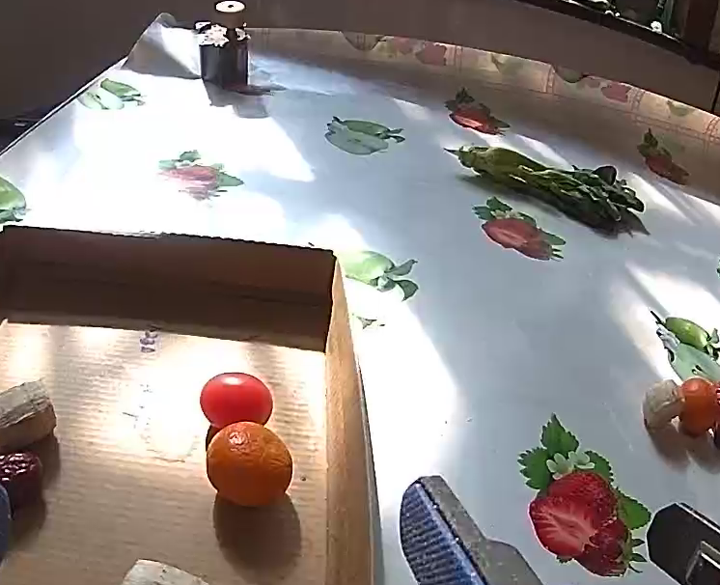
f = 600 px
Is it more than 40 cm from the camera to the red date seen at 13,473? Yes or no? No.
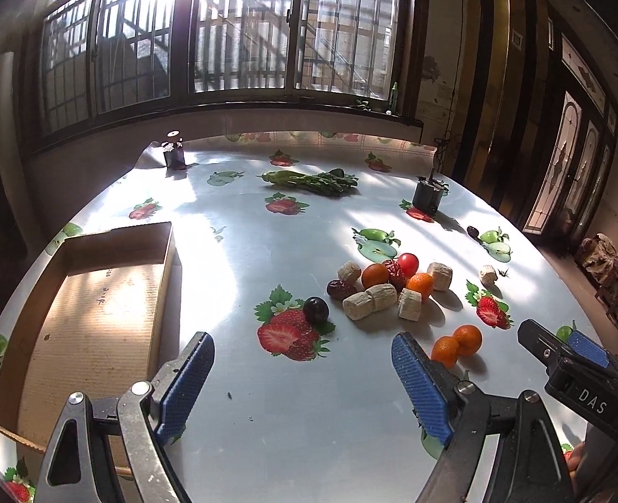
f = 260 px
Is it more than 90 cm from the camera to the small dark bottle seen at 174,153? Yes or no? No.
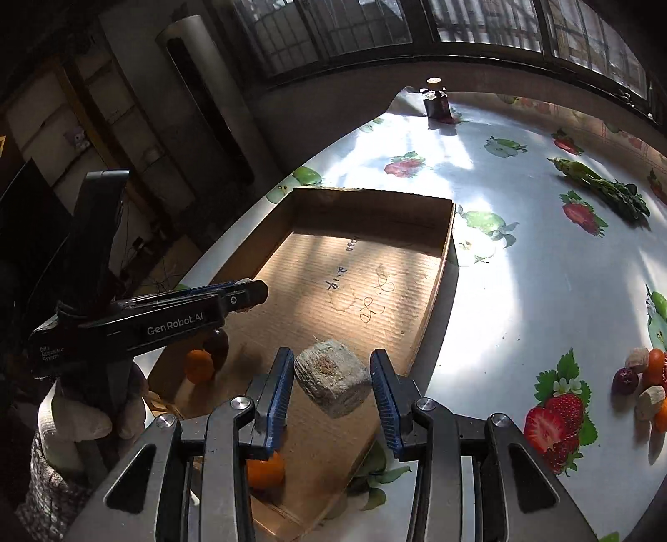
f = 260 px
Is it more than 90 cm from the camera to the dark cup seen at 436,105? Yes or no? No.
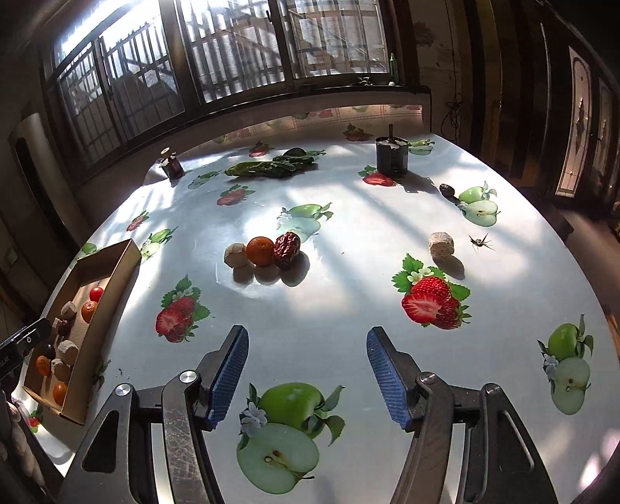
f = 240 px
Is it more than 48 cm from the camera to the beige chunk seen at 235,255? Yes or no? No.
